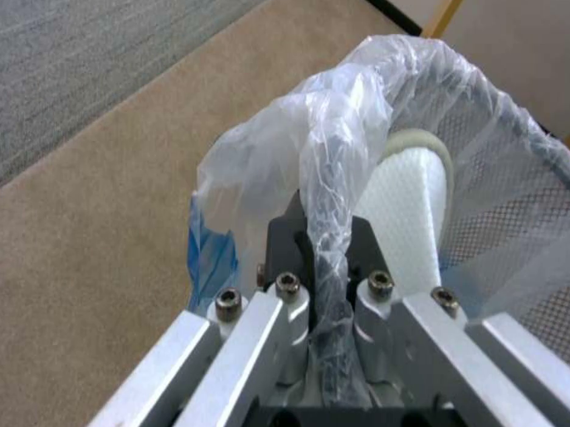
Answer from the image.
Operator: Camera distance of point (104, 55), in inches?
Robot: Approx. 25.9 inches.
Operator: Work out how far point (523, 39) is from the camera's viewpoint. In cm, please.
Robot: Approx. 120.4 centimetres.
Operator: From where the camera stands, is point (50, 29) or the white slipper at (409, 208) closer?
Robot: The white slipper at (409, 208).
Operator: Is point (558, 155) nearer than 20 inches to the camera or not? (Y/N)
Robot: Y.
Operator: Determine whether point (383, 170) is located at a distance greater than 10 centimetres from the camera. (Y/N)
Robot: Y.
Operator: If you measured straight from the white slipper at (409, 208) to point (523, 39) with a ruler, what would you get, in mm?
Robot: Approx. 1489 millimetres.
